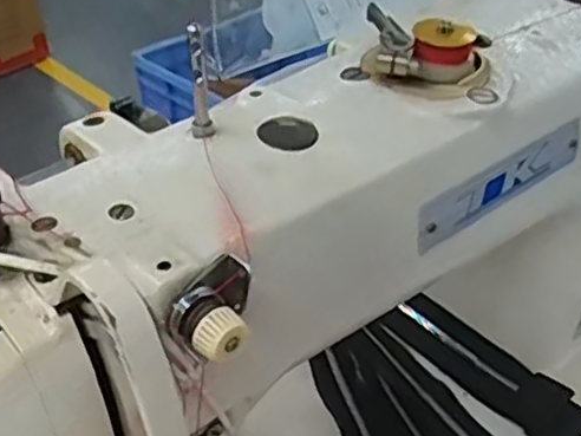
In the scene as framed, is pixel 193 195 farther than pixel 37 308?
Yes

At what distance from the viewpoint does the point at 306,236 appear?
249 millimetres

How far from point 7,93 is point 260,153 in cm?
239.5

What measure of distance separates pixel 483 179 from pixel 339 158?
0.237 ft

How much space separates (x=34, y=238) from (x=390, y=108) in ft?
0.453

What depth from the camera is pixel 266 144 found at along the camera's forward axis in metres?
0.269

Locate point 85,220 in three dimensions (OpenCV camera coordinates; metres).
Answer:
(-0.061, 0.001, 0.235)

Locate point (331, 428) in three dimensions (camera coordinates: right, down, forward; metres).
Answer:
(0.023, 0.119, 0.436)

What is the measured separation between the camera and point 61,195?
0.247 meters

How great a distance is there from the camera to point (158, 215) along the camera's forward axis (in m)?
0.237

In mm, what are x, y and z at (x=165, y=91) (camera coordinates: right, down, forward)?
(-178, -180, 1129)

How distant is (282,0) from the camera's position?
673 millimetres

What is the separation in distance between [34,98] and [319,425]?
226.4 cm

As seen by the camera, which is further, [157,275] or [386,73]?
[386,73]

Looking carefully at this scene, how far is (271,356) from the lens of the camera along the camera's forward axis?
0.263 metres

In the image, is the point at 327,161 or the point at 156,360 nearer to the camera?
the point at 156,360

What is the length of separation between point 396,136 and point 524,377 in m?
0.241

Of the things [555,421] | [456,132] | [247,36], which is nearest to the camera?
[456,132]

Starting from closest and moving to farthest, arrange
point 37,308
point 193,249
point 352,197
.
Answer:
point 37,308 → point 193,249 → point 352,197

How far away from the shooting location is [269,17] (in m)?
0.668

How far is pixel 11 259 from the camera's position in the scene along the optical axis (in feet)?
0.705

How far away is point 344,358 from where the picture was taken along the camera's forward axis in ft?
1.573

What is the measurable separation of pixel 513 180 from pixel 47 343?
198mm
